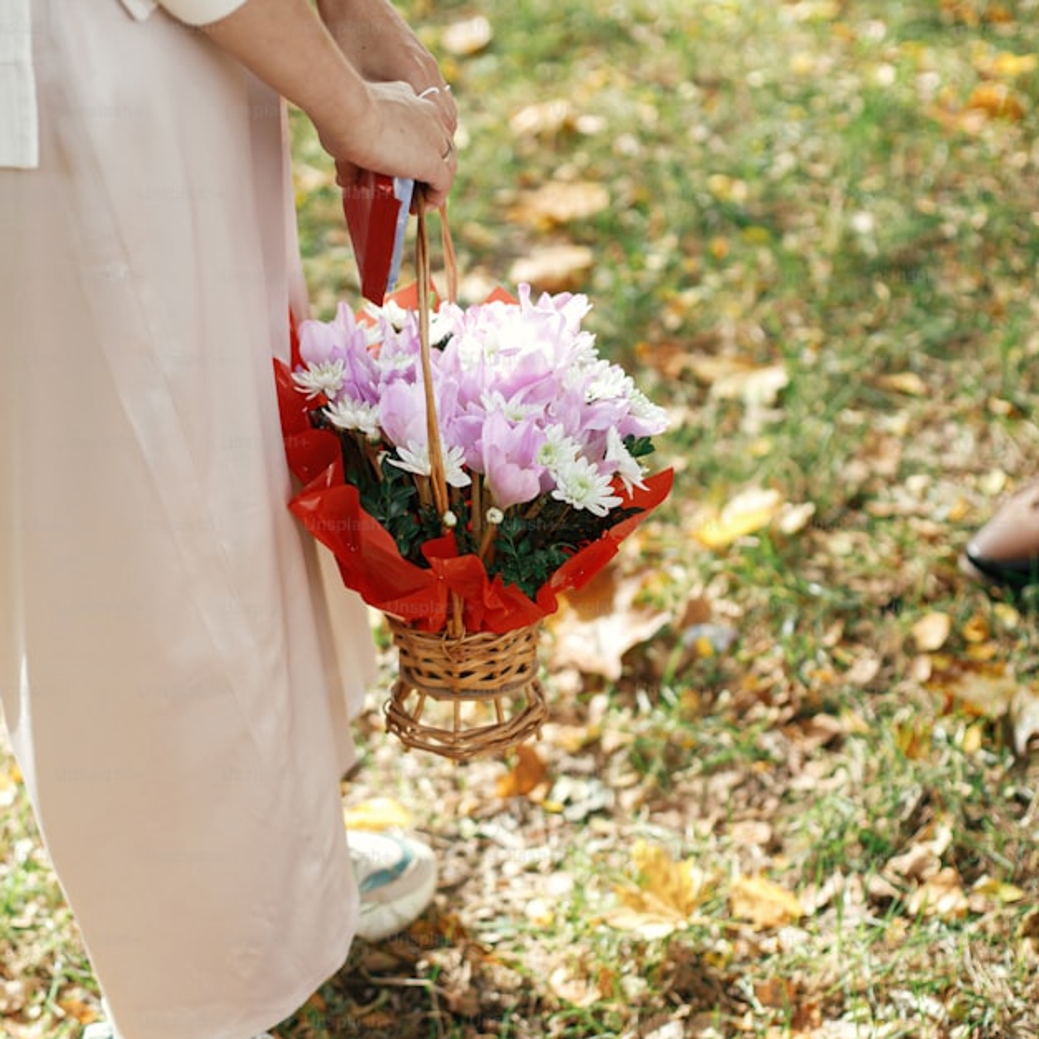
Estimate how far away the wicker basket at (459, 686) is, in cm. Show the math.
Edges: (384, 708), (547, 709)
True size ≈ 19.7 cm
Size in the image = √((547 - 384)² + (709 - 708)²) = 163 px
Focal length ≈ 1350 px
Distance from the camera = focal length · true size / size in the image = 1350 · 19.7 / 163 = 163.2 cm
